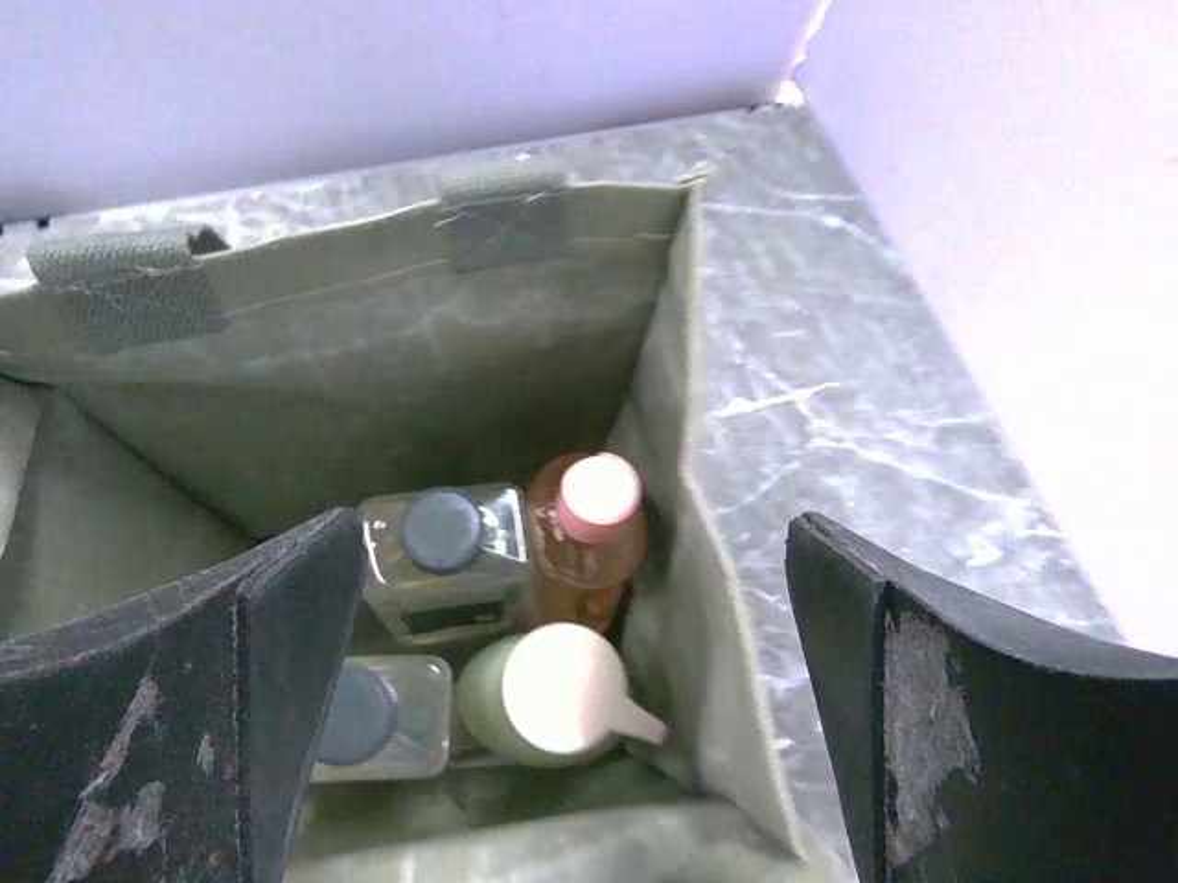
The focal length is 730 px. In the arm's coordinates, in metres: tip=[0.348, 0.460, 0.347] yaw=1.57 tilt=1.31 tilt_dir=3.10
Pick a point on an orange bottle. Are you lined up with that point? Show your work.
Orange bottle: at (586, 519)
Going straight down, the gripper lands at: (535, 634)
Error right in the image ≈ 0.017 m
Error up in the image ≈ 0.041 m
Image right, in the arm's axes = (cos(yaw), sin(yaw)) = (cos(1.57), sin(1.57)) = (0.001, 1.000)
Image up, in the arm's axes = (-sin(yaw), cos(yaw)) = (-1.000, 0.001)
Move = error right × image right + error up × image up = 0.017 × (0.001, 1.000) + 0.041 × (-1.000, 0.001) = (-0.041, 0.017) m
Target = tip + move = (0.348, 0.460) + (-0.041, 0.017) = (0.307, 0.477) m
Length of the move = √((-0.041)² + 0.017²) = 0.044 m
Lined up (within 0.02 m)? 0.044 ≥ 0.02, so no
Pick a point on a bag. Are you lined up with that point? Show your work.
Bag: at (207, 394)
Going straight down, the gripper lands at: (535, 634)
Error right in the image ≈ -0.140 m
Error up in the image ≈ 0.089 m
Image right, in the arm's axes = (cos(yaw), sin(yaw)) = (cos(1.57), sin(1.57)) = (0.001, 1.000)
Image up, in the arm's axes = (-sin(yaw), cos(yaw)) = (-1.000, 0.001)
Move = error right × image right + error up × image up = -0.140 × (0.001, 1.000) + 0.089 × (-1.000, 0.001) = (-0.089, -0.140) m
Target = tip + move = (0.348, 0.460) + (-0.089, -0.140) = (0.259, 0.320) m
Length of the move = √((-0.089)² + (-0.140)²) = 0.166 m
Lined up (within 0.02 m)? 0.166 ≥ 0.02, so no
